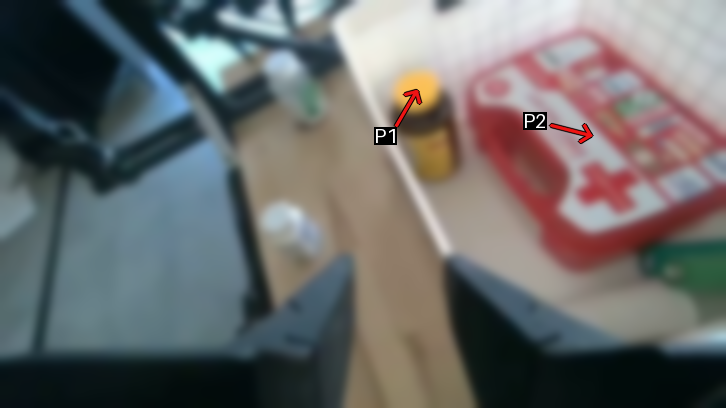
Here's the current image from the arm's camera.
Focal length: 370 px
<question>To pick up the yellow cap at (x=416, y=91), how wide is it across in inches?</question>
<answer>1.9</answer>
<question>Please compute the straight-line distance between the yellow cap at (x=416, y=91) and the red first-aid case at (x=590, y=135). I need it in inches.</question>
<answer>6.9</answer>
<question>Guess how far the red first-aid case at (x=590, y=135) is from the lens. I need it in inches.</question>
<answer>14.0</answer>
